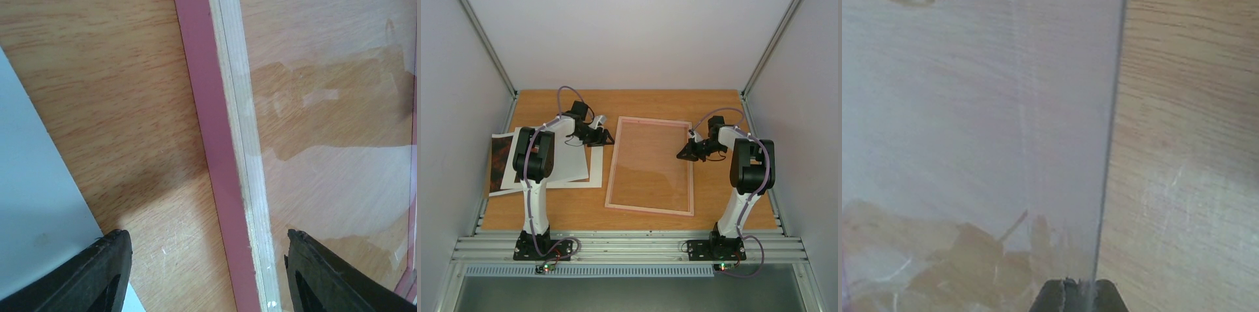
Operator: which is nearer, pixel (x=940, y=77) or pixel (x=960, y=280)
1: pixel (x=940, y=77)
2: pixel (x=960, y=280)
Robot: 1
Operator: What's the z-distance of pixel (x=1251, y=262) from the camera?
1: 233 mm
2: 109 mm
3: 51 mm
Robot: 2
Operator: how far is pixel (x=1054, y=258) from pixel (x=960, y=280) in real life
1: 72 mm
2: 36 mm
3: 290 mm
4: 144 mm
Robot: 1
